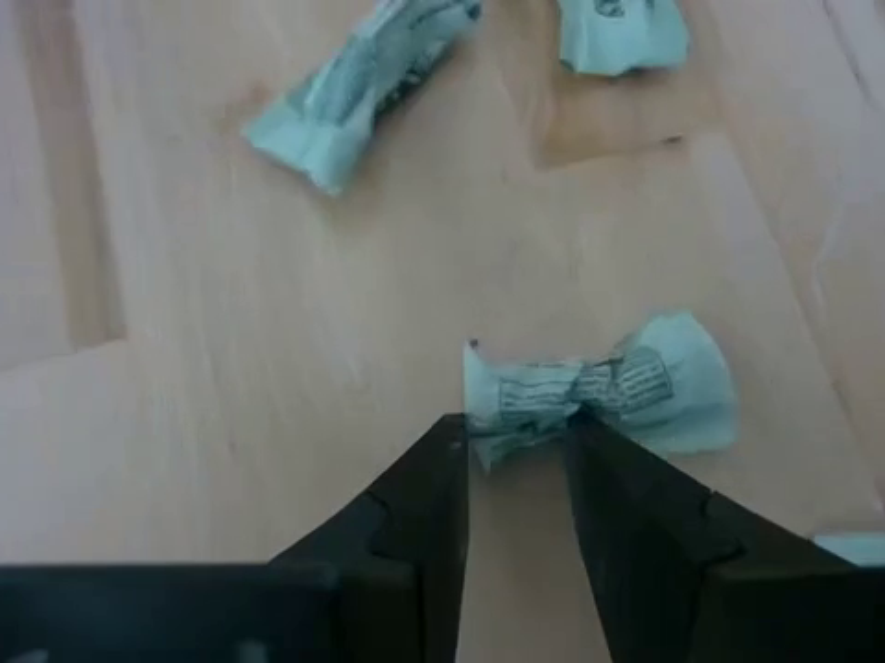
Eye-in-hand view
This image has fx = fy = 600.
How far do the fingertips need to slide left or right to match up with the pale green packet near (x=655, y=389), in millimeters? My estimate is 23 mm to the right.
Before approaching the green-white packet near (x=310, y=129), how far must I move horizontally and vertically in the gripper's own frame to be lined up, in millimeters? You'd move 41 mm to the left and 54 mm up.
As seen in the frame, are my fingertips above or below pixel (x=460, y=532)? In the frame, the fingertips are above pixel (x=460, y=532).
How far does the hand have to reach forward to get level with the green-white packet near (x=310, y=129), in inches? 1.0 in more.
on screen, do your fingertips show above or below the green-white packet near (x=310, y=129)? In the picture, the fingertips are below the green-white packet near (x=310, y=129).
